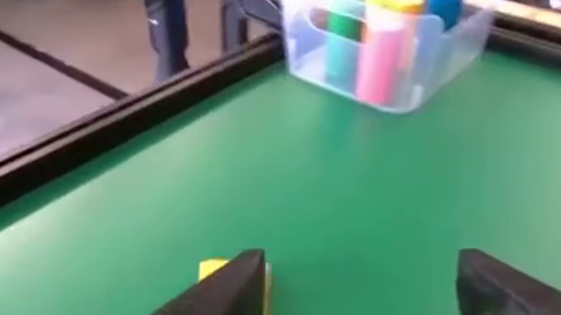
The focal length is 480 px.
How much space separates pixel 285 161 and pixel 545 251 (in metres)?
0.17

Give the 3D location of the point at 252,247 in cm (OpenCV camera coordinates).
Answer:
(-1.4, 4.9, 26.3)

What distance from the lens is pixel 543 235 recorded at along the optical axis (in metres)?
0.27

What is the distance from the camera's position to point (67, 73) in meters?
2.20

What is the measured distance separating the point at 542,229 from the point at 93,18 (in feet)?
9.31

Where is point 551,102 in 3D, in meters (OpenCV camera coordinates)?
(0.231, -0.047, 0.397)

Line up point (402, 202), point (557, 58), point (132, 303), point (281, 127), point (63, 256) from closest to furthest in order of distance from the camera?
1. point (132, 303)
2. point (63, 256)
3. point (402, 202)
4. point (281, 127)
5. point (557, 58)

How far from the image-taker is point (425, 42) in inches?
13.71

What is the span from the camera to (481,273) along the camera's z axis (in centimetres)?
8.8

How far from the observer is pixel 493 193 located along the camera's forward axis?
30.0 cm

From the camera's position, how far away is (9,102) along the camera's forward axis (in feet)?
6.59

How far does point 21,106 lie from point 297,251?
6.573 ft

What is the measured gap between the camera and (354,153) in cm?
33.5

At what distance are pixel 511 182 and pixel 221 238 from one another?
19.1 centimetres

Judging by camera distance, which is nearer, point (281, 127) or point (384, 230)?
point (384, 230)

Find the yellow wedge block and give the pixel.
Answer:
(211, 267)

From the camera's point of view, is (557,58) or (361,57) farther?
(557,58)

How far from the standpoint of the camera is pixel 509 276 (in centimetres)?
8.5
